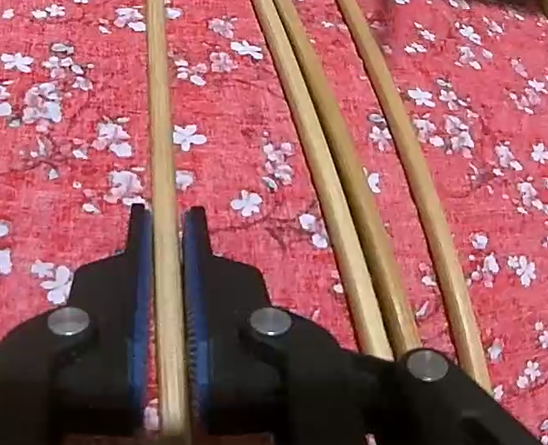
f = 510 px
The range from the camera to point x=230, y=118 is 0.15 metres.
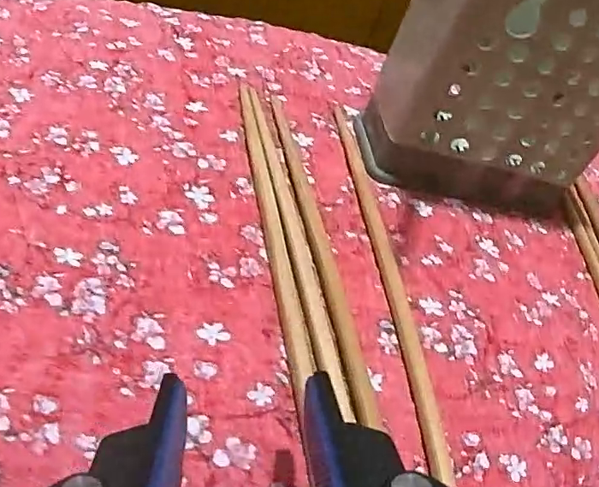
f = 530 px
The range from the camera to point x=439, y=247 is 0.24 metres.
